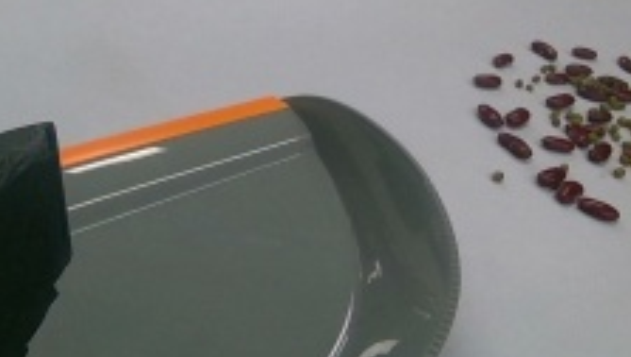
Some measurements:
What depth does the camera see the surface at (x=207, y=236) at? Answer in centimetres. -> 20.2 cm
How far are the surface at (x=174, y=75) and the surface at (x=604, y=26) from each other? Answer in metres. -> 0.288 m
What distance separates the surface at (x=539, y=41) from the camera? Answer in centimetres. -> 35.8 cm
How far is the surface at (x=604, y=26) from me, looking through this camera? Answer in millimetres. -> 400 mm
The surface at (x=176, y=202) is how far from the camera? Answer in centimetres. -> 21.0 cm
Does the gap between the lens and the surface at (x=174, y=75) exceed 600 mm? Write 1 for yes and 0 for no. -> 0
